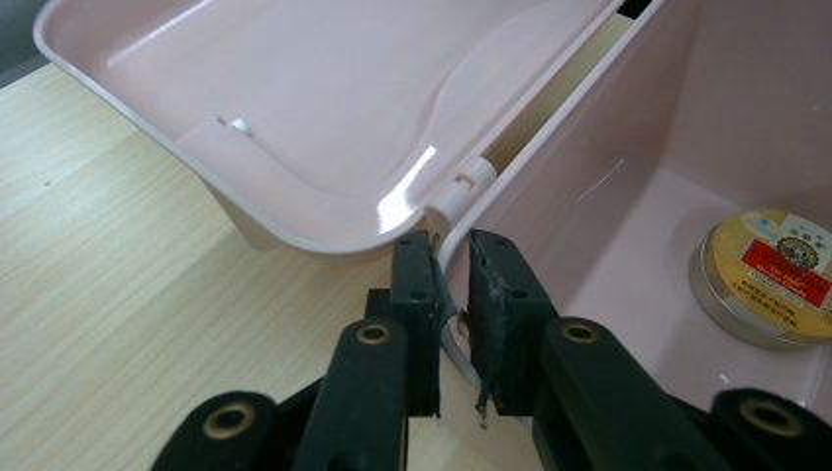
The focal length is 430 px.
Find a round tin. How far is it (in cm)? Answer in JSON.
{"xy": [760, 265], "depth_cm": 20.7}
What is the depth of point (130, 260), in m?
0.244
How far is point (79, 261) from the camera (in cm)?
24.4
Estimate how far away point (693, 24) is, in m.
0.206
